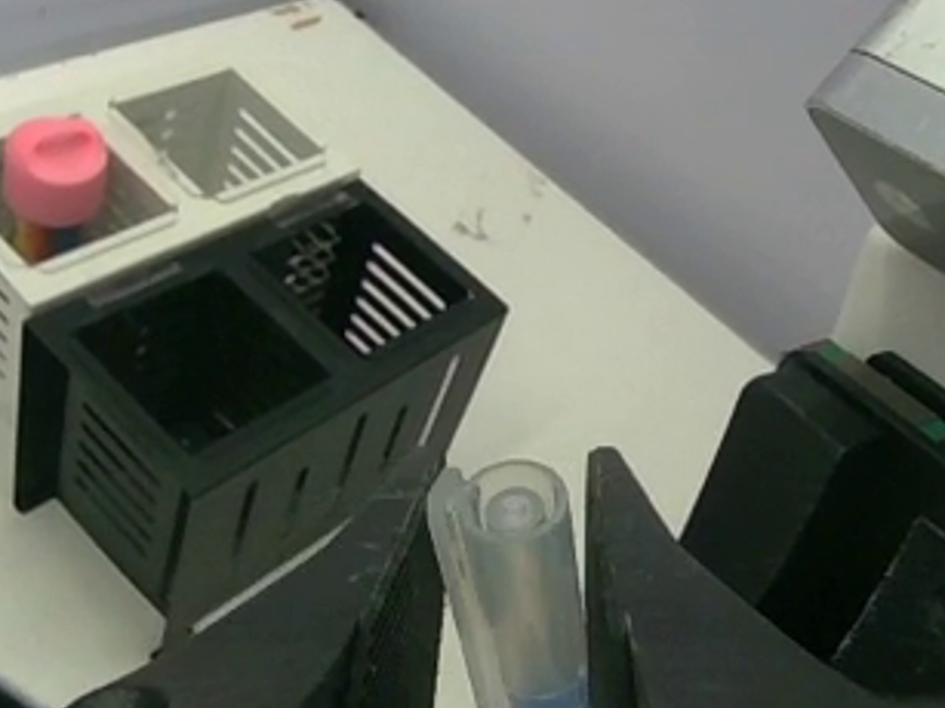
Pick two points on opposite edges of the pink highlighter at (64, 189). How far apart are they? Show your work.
Real span ≈ 4.1 cm
Edge pixels: (4, 189), (106, 189)
Span in pixels = 106 - 4 = 102 px
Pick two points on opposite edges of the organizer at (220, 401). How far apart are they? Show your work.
Real span ≈ 20.8 cm
Edge pixels: (66, 504), (435, 247)
Span in pixels = sqrt((435 - 66)^2 + (504 - 247)^2) = 450 px
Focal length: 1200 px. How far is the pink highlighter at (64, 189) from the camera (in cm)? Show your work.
Distance from the camera = focal length * real span / span in pixels = 1200 * 4.1 / 102 = 48.2 cm
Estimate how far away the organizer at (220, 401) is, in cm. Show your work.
Distance from the camera = focal length * real span / span in pixels = 1200 * 20.8 / 450 = 55.5 cm
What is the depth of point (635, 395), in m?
0.760
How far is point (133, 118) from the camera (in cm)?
60.0
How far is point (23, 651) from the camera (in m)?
0.517
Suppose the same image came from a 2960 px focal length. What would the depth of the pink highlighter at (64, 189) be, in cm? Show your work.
Distance from the camera = focal length * real span / span in pixels = 2960 * 4.1 / 102 = 119.0 cm
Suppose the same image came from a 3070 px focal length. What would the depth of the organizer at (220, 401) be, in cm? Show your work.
Distance from the camera = focal length * real span / span in pixels = 3070 * 20.8 / 450 = 141.9 cm
